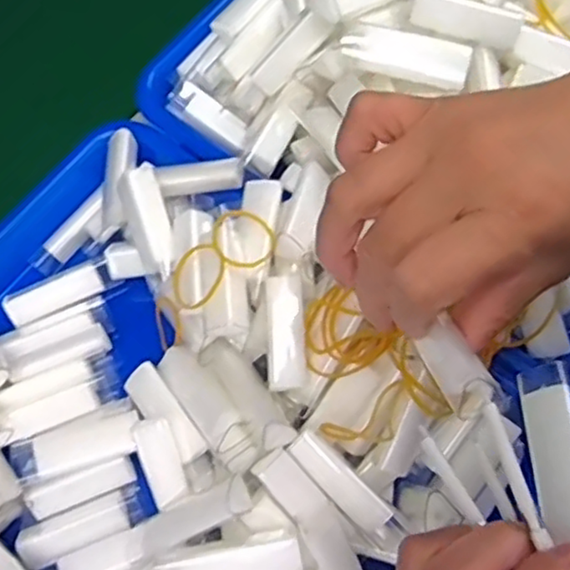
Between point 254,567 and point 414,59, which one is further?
point 414,59

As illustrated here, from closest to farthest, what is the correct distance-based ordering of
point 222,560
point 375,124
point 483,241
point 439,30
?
point 483,241, point 375,124, point 222,560, point 439,30

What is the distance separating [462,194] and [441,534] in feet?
0.379

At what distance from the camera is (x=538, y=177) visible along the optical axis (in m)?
0.202

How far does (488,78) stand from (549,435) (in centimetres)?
20.0

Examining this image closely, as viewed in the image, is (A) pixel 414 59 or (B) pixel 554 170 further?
(A) pixel 414 59

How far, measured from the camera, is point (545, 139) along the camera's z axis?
21.2 cm

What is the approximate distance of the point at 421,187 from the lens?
22.3cm

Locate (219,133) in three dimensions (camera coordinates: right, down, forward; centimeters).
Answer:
(-3.9, -9.0, 40.3)

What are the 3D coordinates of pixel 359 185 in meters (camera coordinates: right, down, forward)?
(0.025, -0.034, 0.227)

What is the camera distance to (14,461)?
13.74 inches

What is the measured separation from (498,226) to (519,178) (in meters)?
0.016

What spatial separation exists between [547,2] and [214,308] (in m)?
0.245

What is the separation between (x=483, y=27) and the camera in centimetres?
33.4

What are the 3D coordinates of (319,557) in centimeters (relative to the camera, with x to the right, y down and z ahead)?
(1.5, 12.0, 28.6)

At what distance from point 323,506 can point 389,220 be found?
14.8 cm

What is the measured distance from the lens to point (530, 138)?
21.2 centimetres

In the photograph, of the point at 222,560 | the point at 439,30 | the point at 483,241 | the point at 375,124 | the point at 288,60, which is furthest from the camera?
the point at 288,60

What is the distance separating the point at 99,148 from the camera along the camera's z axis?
16.07 inches

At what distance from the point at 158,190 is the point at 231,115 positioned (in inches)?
2.74

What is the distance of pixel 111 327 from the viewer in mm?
386

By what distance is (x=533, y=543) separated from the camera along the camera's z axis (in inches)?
7.69

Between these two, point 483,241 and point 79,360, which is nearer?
point 483,241
